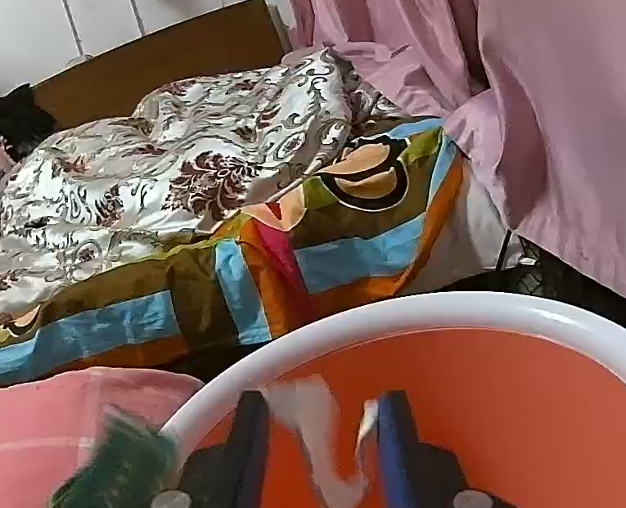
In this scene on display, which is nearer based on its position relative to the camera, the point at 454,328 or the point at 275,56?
the point at 454,328

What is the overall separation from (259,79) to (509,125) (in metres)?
1.32

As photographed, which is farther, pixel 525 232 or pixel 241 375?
pixel 525 232

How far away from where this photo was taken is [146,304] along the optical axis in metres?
0.65

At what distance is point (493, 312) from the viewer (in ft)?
0.95

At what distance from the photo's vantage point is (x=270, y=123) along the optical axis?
3.343ft

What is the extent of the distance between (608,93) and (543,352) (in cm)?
26.2

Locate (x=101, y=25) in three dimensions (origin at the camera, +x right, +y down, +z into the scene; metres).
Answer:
(-1.125, -1.231, 2.319)

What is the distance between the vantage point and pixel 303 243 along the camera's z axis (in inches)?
26.10

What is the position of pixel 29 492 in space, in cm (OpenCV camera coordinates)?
(-15.8, 12.9, 22.3)

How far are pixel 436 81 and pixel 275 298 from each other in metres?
0.66

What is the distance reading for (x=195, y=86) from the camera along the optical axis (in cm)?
168.8

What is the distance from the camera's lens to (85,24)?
7.517ft

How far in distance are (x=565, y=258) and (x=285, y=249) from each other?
13.75 inches

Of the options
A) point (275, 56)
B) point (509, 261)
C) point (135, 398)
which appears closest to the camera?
point (135, 398)

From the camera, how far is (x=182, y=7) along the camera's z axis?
7.907ft

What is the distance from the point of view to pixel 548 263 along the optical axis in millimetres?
596
